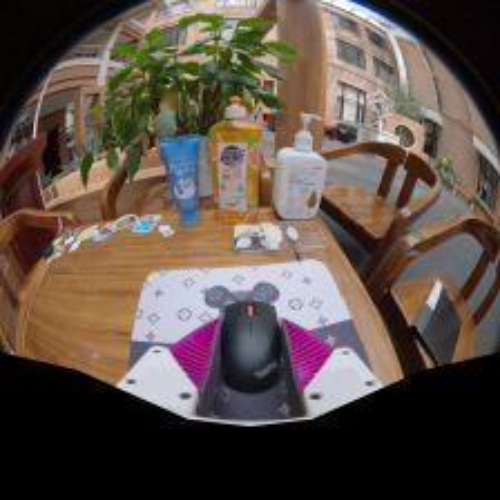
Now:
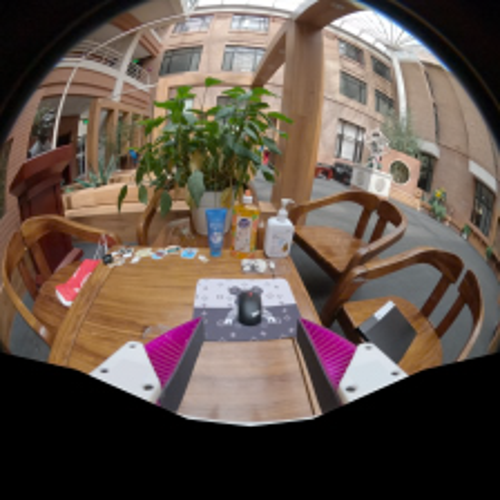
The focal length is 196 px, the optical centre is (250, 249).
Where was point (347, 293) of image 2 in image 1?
[396, 271]
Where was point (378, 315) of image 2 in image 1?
[431, 303]
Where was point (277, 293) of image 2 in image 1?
[311, 297]
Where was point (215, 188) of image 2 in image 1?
[197, 132]
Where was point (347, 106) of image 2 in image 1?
[346, 70]
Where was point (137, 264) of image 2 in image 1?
[74, 253]
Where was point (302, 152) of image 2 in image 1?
[308, 98]
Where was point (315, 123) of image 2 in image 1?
[320, 68]
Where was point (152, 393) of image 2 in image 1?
on the gripper
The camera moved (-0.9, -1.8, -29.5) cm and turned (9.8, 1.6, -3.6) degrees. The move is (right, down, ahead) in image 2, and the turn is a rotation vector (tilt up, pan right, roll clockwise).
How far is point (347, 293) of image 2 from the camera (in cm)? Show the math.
Match in image 1: (396, 271)
Lens distortion: too large to triangulate
Depth ≈ 71.1 cm
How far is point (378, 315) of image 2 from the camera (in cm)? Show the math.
Match in image 1: (431, 303)
Lens distortion: too large to triangulate
Depth ≈ 62.9 cm
